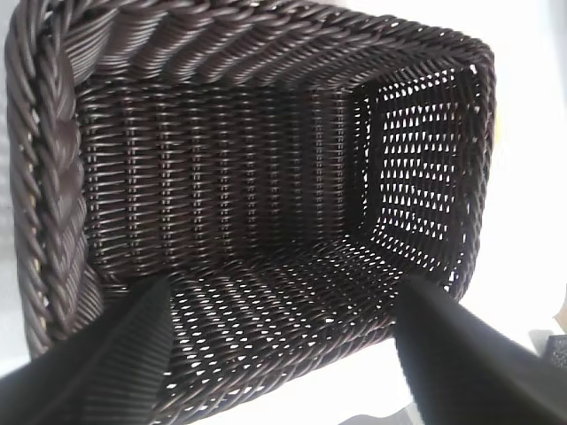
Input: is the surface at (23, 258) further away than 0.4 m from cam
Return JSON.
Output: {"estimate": false}
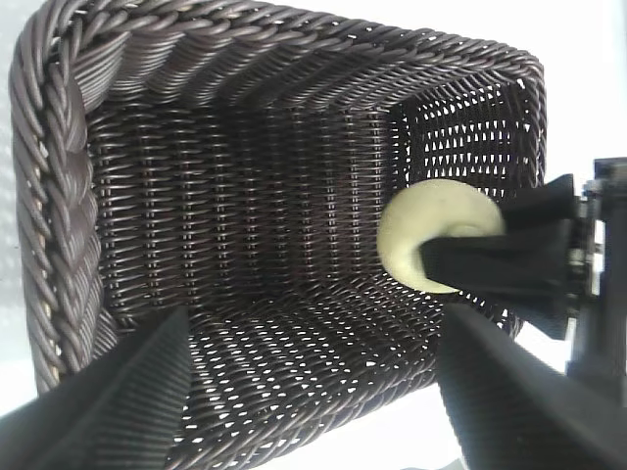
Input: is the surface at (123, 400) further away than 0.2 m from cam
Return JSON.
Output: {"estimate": false}
